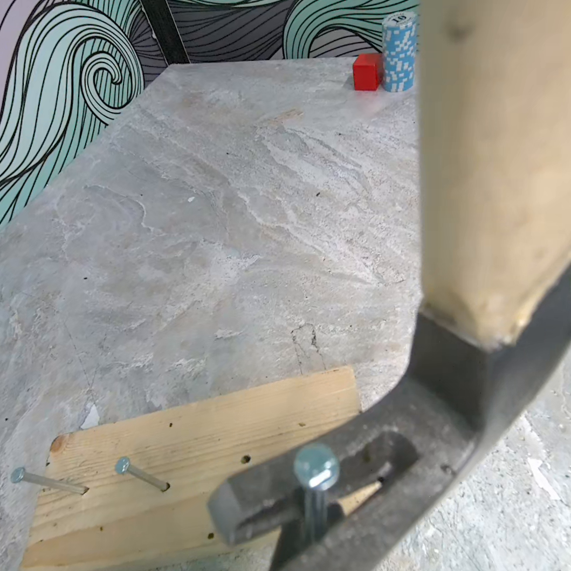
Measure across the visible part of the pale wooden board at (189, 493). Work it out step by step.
Actual span ≈ 8.4 cm
Endpoints: (168, 409), (205, 556)
Span in the image = √((205 - 168)² + (556 - 409)²) = 152 px
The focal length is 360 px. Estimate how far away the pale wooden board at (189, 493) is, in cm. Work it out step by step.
Distance from the camera = focal length × actual span / span in the image = 360 × 8.4 / 152 = 19.9 cm
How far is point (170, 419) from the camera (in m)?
0.23
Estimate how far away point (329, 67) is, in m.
0.54
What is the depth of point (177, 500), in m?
0.20
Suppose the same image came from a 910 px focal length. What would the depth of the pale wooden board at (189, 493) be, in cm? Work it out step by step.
Distance from the camera = focal length × actual span / span in the image = 910 × 8.4 / 152 = 50.3 cm
